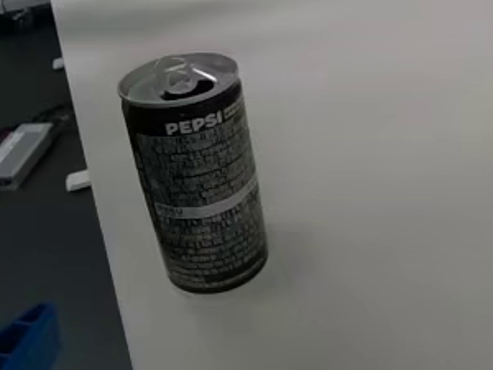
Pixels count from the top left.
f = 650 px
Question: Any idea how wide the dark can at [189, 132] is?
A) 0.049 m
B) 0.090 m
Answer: A)

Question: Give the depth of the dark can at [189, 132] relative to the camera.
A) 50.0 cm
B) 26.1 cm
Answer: B)

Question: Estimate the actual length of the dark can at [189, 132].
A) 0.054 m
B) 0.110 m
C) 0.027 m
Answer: B)

